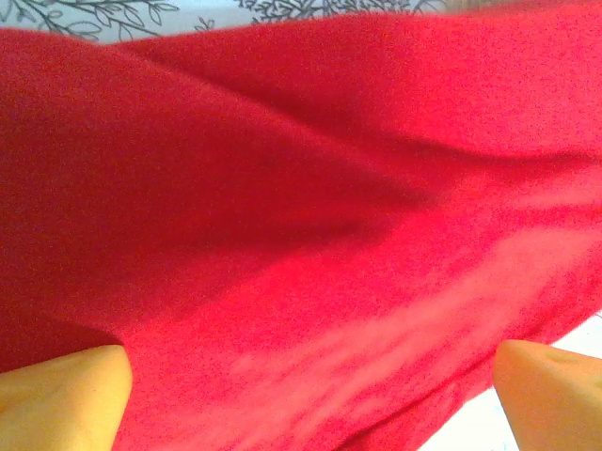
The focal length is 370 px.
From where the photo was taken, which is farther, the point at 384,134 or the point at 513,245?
the point at 513,245

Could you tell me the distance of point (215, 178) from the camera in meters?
0.095

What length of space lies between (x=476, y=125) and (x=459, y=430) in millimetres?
149

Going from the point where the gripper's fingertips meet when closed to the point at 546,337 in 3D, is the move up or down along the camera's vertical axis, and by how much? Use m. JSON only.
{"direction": "down", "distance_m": 0.024}

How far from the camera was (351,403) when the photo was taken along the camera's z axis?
143mm

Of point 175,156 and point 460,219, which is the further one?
point 460,219

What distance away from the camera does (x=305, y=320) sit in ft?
0.391

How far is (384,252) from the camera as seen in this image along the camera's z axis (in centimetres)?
12.6

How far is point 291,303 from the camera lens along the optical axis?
0.116 m

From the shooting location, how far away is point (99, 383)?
0.082 meters

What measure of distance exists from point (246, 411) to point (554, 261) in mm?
155

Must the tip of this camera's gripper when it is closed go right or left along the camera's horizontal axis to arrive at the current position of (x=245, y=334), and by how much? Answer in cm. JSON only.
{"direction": "left", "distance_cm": 1.9}

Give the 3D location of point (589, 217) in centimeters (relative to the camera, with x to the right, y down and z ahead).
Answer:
(13.5, -0.4, 17.2)

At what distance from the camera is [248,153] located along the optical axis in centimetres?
9.6

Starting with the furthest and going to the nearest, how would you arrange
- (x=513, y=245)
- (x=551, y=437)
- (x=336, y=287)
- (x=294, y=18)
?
(x=513, y=245)
(x=336, y=287)
(x=294, y=18)
(x=551, y=437)

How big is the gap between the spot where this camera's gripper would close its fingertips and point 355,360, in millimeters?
48

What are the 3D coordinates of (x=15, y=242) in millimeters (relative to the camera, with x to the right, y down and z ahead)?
(-64, 4, 80)

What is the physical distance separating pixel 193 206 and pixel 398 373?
4.29 inches

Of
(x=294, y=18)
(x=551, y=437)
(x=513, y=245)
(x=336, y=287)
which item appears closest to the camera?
(x=551, y=437)

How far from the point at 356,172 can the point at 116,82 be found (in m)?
0.067

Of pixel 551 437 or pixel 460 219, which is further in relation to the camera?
pixel 460 219

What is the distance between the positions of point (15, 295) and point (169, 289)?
0.033 meters

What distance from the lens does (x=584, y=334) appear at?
220 mm

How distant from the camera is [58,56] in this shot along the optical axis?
0.244 ft

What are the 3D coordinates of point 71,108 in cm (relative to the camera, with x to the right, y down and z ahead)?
(-5.0, -2.5, 7.7)

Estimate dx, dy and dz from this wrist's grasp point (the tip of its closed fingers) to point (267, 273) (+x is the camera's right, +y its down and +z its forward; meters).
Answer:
(-0.013, -0.020, 0.016)

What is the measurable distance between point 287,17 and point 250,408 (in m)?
0.119
